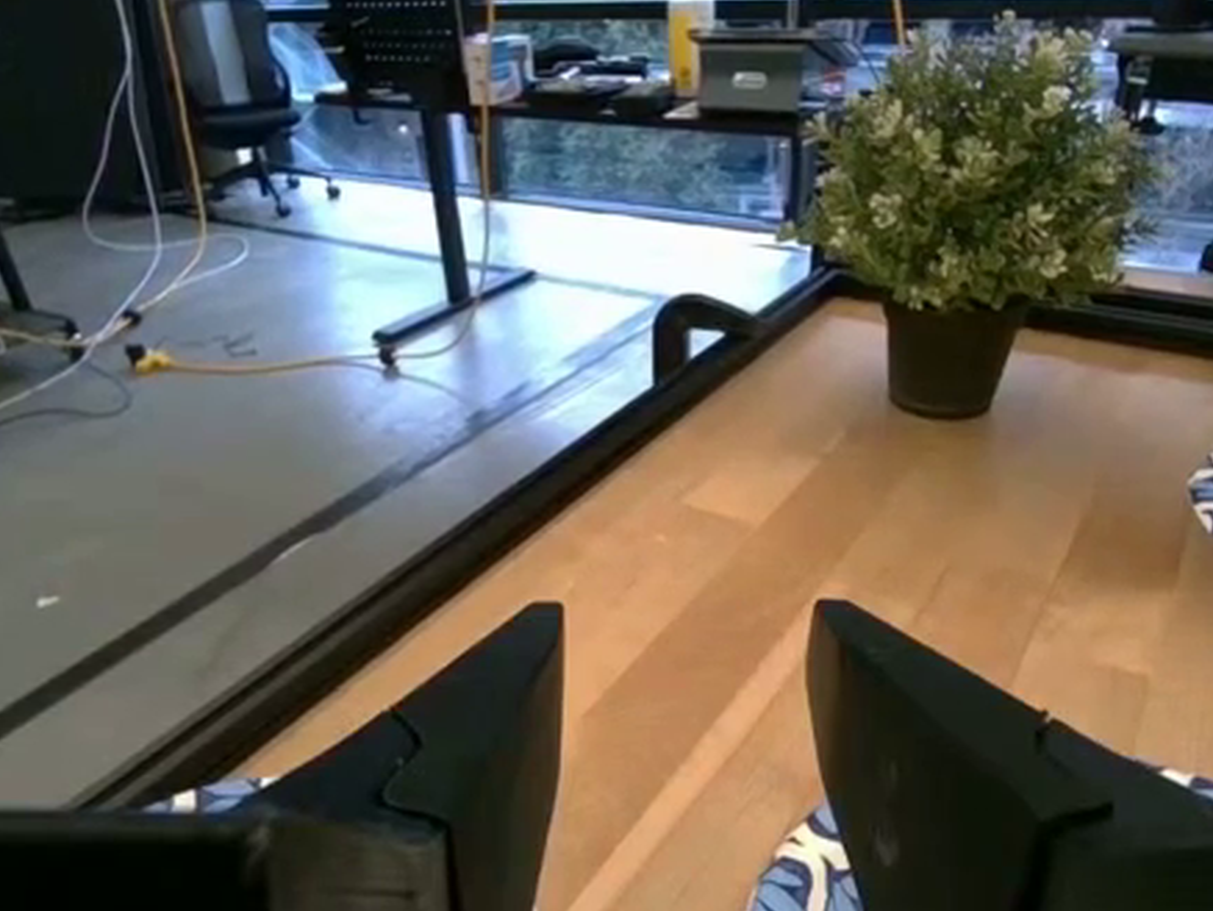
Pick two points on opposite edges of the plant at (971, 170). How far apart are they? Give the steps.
Physical size ≈ 14.9 cm
Edge pixels: (957, 39), (987, 307)
Size in the image = sqrt((987 - 957)^2 + (307 - 39)^2) = 270 px
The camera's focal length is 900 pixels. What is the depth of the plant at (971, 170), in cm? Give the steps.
Distance from the camera = focal length * physical size / size in the image = 900 * 14.9 / 270 = 49.7 cm
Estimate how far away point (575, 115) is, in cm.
222.0
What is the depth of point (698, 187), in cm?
362.0
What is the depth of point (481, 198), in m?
3.841
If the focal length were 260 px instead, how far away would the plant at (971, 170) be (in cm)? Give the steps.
Distance from the camera = focal length * physical size / size in the image = 260 * 14.9 / 270 = 14.3 cm
